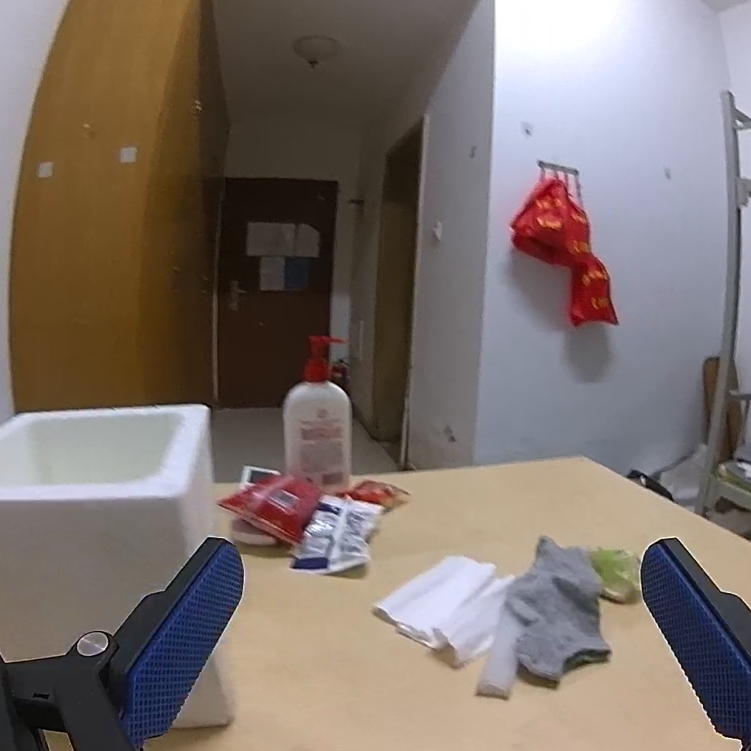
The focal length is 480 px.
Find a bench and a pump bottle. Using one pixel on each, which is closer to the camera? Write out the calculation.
Bench: pixel (361, 739), depth ≈ 23.0 cm
Pump bottle: pixel (318, 433), depth ≈ 54.7 cm
Compare the depths: 23.0 < 54.7
Closer: bench
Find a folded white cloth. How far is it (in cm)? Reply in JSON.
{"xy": [446, 600], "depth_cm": 37.4}
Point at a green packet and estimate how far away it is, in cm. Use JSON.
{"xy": [616, 570], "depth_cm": 38.9}
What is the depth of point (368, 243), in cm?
343.7
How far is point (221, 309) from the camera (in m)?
3.774
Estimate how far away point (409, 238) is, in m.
2.824
